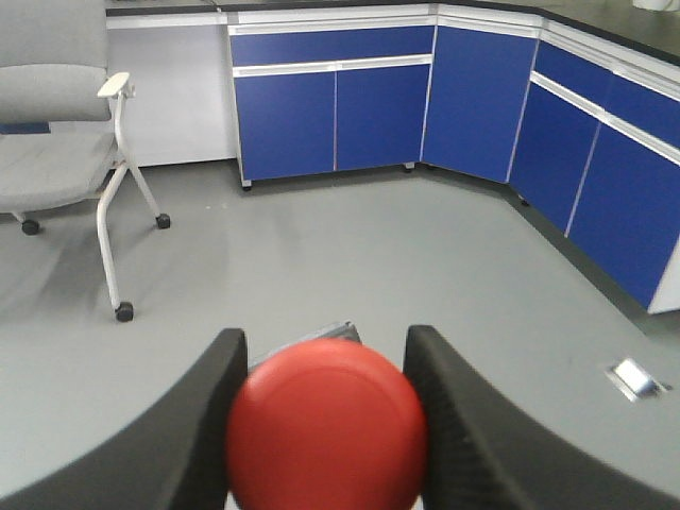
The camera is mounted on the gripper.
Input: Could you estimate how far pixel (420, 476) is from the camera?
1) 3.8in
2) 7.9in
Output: 1
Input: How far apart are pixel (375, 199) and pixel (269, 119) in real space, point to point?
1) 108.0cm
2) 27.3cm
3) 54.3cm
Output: 3
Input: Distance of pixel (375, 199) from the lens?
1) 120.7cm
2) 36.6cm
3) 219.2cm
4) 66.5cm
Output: 3
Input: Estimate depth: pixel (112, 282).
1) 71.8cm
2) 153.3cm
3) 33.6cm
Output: 2
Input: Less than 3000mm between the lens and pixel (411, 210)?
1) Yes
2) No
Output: 1
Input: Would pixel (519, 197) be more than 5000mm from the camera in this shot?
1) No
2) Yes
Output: 1
